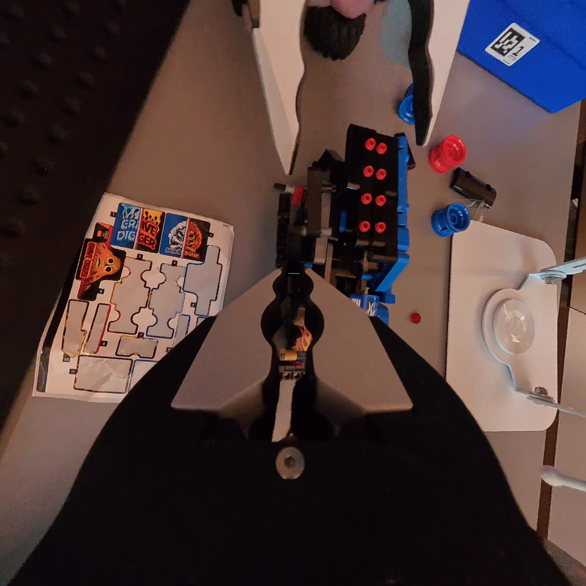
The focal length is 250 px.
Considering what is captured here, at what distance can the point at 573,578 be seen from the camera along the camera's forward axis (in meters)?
0.18

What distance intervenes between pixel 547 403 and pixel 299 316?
0.916ft

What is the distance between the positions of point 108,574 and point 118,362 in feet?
0.55

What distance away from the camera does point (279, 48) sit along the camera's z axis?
11.4 cm

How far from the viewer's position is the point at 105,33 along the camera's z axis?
17.0 cm

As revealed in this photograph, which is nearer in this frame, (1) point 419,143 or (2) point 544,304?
(1) point 419,143

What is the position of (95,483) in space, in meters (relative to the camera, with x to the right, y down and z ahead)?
(-0.040, 0.038, 0.049)

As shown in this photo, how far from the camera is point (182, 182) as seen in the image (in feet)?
0.65

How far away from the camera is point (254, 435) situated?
0.644 ft

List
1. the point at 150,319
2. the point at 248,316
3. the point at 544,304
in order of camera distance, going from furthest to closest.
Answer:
the point at 544,304 → the point at 150,319 → the point at 248,316

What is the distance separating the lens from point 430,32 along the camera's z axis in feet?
0.40

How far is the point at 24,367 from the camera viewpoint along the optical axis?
0.16m

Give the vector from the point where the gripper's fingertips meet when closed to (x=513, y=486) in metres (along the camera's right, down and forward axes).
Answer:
(0.242, 0.227, 0.117)

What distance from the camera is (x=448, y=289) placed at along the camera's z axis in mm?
265

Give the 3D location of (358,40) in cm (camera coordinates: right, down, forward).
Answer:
(6.3, -24.4, 23.7)

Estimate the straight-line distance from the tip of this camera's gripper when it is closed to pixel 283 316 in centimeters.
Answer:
3.1

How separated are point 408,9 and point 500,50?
0.864 feet

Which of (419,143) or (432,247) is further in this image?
(432,247)

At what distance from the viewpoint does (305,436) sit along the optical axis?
0.20 m

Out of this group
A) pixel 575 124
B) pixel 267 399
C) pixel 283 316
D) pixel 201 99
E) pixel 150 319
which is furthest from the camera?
pixel 575 124

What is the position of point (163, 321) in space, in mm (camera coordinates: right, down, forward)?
(-97, 21, 184)

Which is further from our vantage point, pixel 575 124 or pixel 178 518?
pixel 575 124

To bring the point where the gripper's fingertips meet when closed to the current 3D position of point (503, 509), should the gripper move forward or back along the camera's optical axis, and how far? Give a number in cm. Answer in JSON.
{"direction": "back", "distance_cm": 10.6}

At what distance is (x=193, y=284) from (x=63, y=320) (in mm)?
85

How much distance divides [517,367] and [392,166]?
28.0 centimetres

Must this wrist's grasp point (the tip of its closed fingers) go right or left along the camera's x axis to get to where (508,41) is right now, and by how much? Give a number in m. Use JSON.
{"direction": "right", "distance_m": 0.239}

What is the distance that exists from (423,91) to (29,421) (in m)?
0.32
